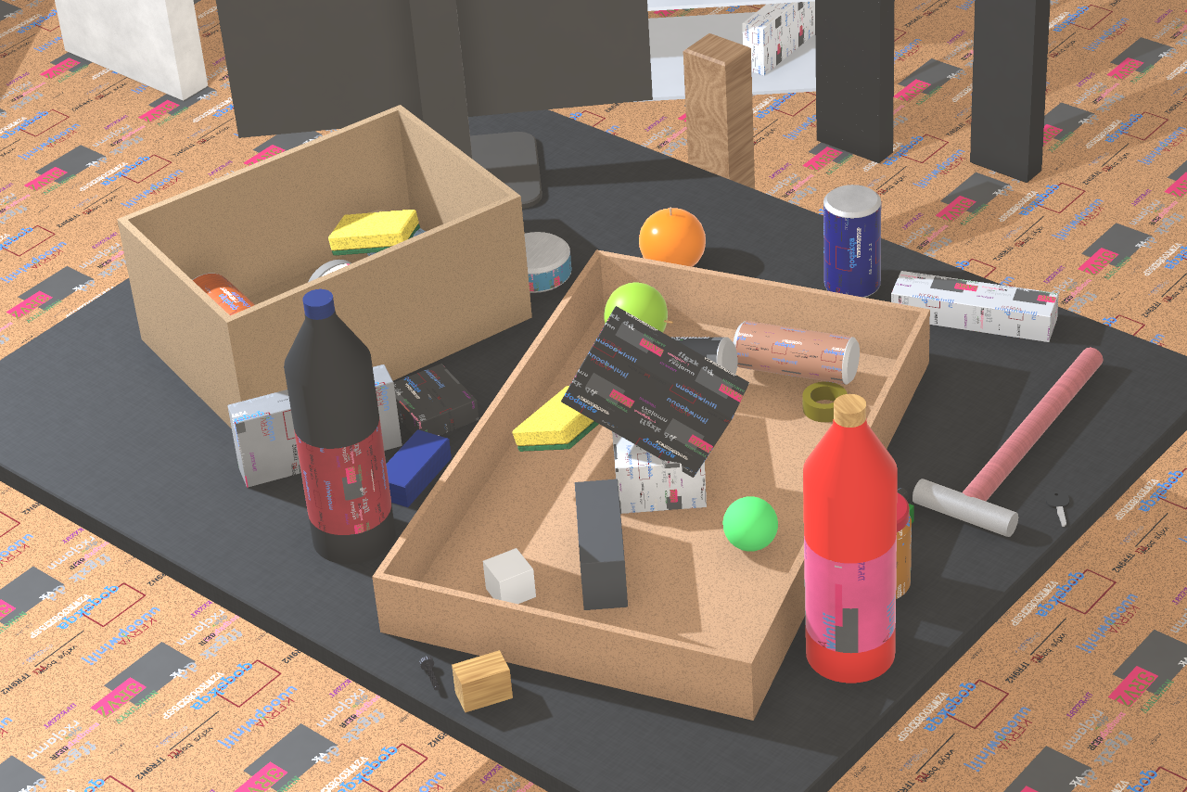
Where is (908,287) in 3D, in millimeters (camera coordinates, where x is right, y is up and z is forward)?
(362, 125, 3044)

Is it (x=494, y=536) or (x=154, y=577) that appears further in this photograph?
(x=154, y=577)

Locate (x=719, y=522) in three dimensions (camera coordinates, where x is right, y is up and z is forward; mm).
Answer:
(132, -133, 2786)

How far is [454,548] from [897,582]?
0.467 m

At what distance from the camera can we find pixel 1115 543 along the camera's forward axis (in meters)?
3.814

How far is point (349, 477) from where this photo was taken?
2.703 metres

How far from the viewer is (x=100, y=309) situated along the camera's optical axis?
3171 millimetres

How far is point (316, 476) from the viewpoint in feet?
8.886

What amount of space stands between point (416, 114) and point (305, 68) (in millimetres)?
151

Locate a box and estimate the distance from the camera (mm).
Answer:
[979, 305], 3007 mm

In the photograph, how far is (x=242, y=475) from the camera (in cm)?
289.4

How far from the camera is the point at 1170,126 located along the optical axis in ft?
15.370

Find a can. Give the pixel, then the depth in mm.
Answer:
(797, 352), 2922 mm

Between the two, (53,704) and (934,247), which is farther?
(934,247)

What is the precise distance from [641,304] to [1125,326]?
1470 millimetres

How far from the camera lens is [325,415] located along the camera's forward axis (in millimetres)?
2653

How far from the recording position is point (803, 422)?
2911mm

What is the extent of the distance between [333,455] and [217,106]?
93.48 inches

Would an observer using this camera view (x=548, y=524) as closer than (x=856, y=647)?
No
